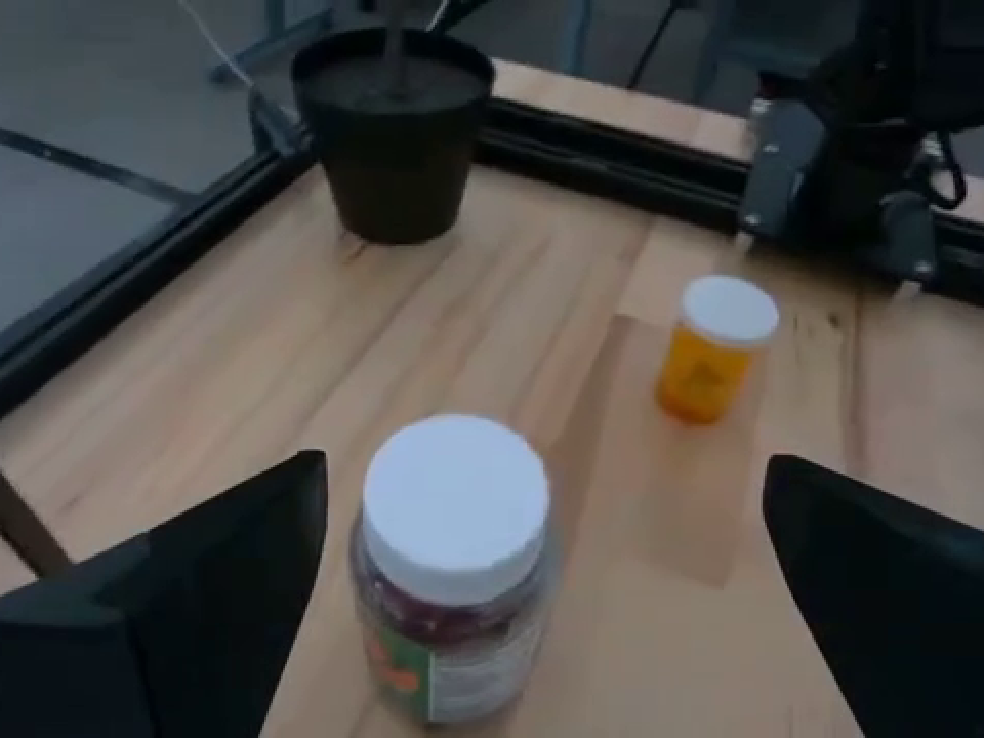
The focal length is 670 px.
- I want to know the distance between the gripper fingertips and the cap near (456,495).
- It's 7.0 cm.
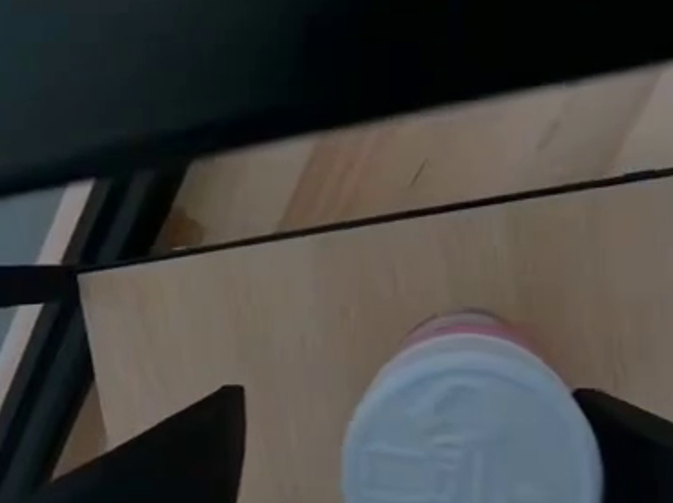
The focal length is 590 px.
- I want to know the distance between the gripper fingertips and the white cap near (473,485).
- It's 2.5 cm.
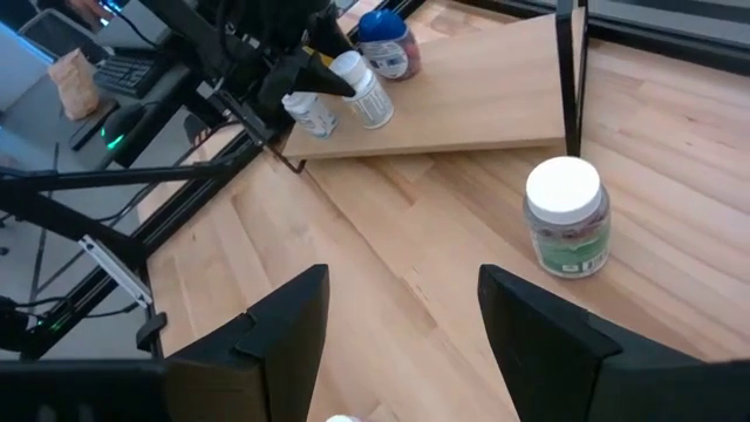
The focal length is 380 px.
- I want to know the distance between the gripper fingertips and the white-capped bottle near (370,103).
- It's 40.0 cm.
